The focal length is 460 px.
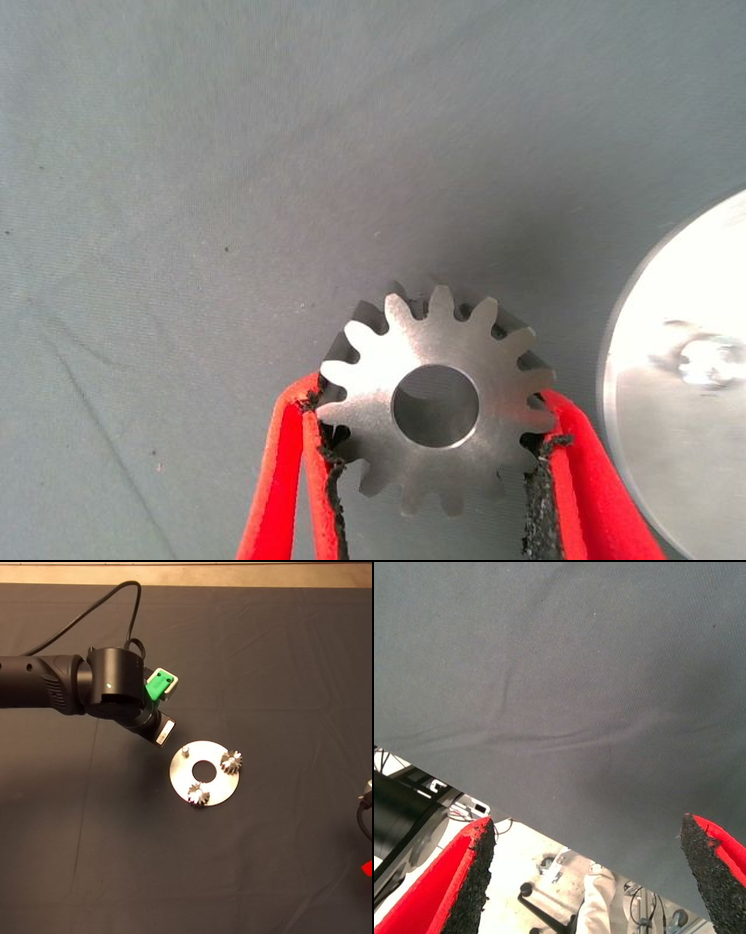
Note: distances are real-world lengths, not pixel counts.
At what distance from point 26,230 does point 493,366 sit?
0.177 m

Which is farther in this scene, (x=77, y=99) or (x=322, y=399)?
(x=77, y=99)

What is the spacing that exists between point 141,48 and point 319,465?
0.154 m

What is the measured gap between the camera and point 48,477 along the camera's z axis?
0.565ft

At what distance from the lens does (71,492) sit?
17.1cm

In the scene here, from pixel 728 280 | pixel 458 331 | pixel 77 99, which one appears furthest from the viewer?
pixel 77 99

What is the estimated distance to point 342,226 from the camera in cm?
15.0

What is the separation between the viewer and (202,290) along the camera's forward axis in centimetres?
15.8

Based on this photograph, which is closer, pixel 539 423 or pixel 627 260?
pixel 539 423

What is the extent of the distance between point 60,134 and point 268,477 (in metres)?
0.156

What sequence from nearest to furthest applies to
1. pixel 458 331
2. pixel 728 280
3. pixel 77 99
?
pixel 458 331 < pixel 728 280 < pixel 77 99

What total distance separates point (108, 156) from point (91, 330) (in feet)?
0.207

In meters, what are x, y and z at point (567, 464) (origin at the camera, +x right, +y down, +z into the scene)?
(0.030, 0.029, 0.072)

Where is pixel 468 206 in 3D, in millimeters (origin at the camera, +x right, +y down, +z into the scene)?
(28, -25, 144)

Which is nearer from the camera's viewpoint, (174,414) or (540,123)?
(540,123)

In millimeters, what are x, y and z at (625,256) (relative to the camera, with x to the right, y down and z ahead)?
(76, -9, 140)

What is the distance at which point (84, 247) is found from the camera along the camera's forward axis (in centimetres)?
16.2

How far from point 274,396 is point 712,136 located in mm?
161

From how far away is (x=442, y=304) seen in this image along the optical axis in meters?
0.075

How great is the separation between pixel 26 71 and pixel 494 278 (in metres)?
0.178

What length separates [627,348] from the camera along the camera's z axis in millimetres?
139

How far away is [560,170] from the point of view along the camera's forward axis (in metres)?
0.140

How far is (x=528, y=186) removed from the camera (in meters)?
0.142
